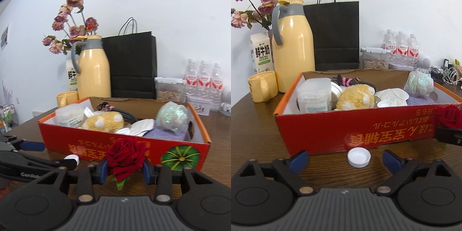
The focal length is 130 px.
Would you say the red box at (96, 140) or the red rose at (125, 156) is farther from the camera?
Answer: red box
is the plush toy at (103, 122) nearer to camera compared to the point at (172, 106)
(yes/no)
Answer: no
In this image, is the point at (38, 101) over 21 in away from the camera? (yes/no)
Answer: yes
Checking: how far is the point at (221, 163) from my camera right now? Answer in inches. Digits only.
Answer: 7
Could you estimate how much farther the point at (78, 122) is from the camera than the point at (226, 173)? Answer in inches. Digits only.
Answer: 5
